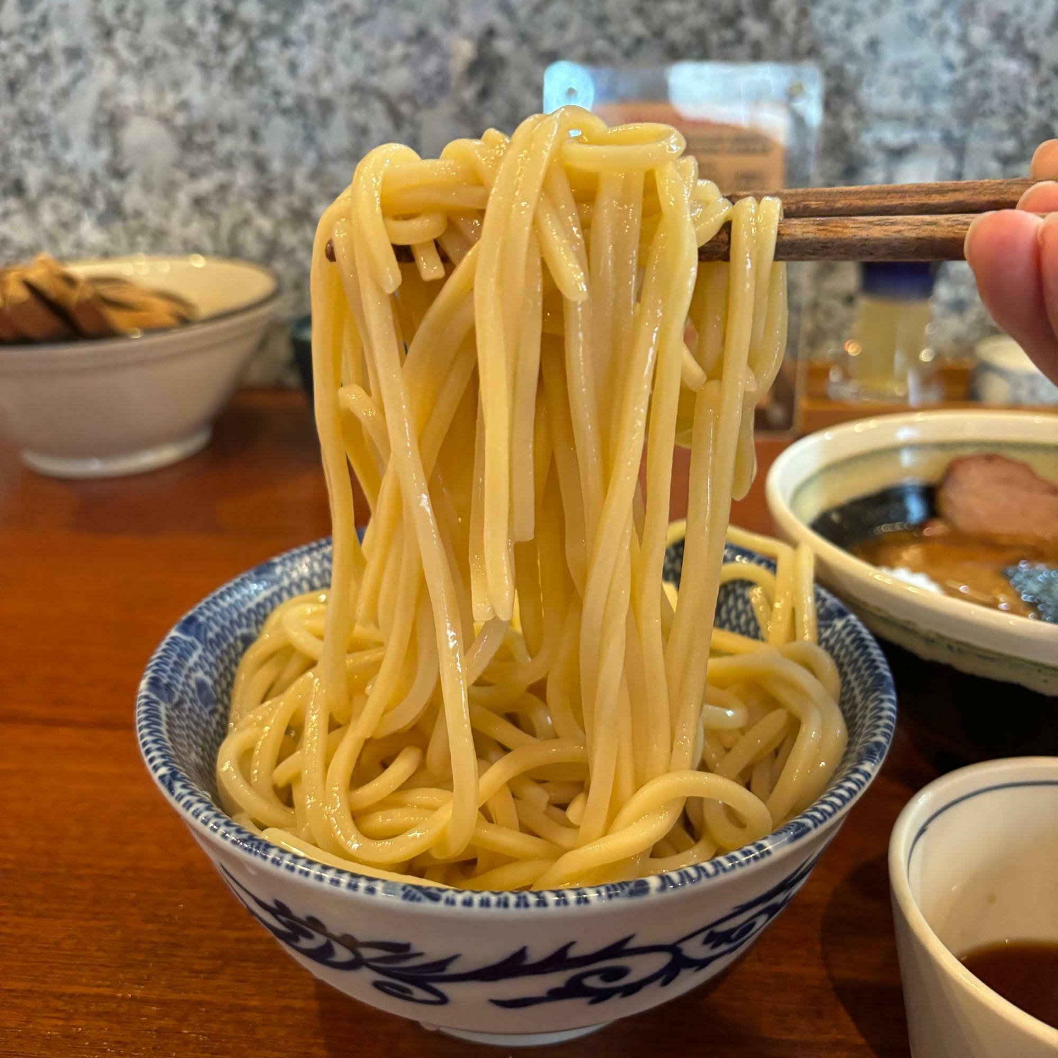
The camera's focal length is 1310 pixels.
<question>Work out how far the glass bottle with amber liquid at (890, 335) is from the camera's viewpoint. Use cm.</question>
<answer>64 centimetres</answer>
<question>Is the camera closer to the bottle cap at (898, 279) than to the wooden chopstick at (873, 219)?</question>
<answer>No</answer>
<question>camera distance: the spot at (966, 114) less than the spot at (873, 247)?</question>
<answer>No</answer>
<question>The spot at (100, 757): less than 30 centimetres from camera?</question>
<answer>No</answer>
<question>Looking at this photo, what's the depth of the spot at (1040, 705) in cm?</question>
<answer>33 centimetres</answer>
